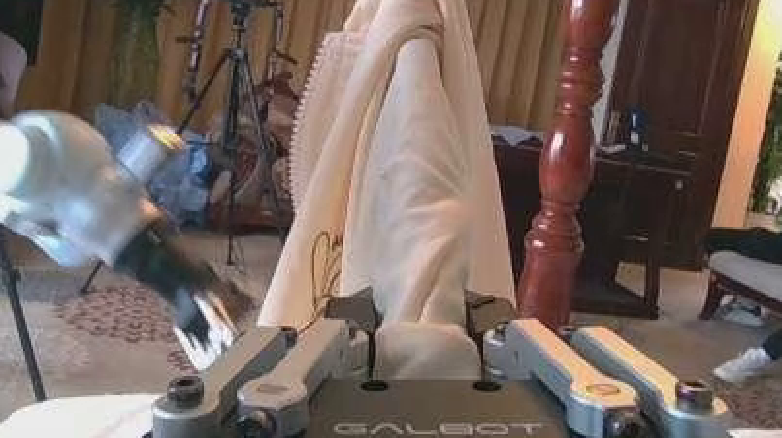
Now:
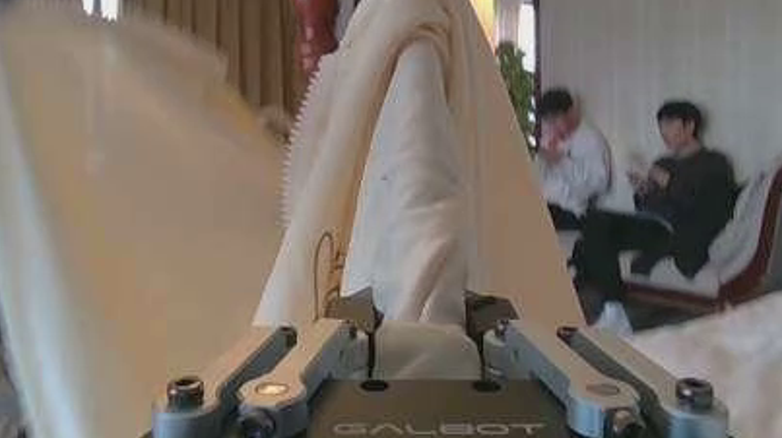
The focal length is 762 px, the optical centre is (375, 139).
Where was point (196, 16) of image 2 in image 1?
out of view
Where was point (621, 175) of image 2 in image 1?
out of view
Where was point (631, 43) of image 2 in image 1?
out of view
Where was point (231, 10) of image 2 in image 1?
out of view
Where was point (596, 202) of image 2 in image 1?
out of view
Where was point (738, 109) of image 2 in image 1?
out of view
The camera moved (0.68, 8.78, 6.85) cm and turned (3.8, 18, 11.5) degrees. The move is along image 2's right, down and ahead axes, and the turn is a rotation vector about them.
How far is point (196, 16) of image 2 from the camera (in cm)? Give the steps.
Same point in image 1: out of view, so can't triangulate
Depth ~ 536.8 cm
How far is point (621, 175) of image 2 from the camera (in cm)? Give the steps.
Same point in image 1: out of view, so can't triangulate
Depth ~ 440.7 cm
